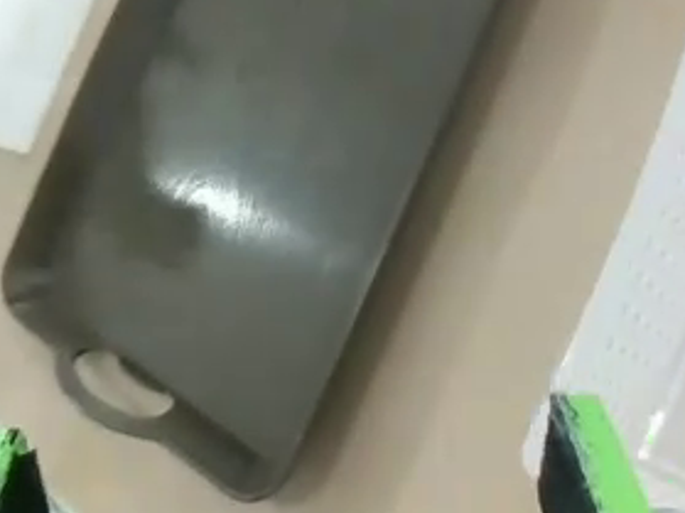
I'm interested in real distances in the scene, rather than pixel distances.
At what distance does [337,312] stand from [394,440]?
0.07 metres

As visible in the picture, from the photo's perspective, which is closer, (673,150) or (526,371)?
(673,150)

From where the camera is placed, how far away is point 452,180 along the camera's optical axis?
41.3 cm

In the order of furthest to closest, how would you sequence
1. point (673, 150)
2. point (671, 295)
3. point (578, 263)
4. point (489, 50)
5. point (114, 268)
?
point (114, 268), point (489, 50), point (578, 263), point (671, 295), point (673, 150)

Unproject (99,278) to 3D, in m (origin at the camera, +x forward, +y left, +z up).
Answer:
(0.545, 0.152, -0.014)

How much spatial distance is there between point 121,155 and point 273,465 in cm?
24.5

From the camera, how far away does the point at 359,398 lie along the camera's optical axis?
412mm

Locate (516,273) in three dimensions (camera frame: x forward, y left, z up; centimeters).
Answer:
(38.3, -7.6, -0.8)

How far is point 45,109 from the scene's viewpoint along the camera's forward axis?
0.63 m

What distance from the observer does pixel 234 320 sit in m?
0.47

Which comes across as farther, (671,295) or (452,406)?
(452,406)

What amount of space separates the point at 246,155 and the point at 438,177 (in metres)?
0.12

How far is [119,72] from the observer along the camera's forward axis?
566 millimetres

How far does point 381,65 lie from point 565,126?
4.35 inches

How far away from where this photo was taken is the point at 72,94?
2.030 feet

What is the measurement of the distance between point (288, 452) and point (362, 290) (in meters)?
0.09

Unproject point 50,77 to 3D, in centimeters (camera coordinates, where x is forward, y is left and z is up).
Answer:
(62.8, 21.6, 13.3)

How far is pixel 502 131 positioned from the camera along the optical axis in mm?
405

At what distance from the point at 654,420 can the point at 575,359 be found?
0.246ft

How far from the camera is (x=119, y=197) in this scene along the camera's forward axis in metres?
0.55

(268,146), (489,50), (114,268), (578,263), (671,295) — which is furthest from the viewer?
(114,268)

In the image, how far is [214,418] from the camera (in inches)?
18.12
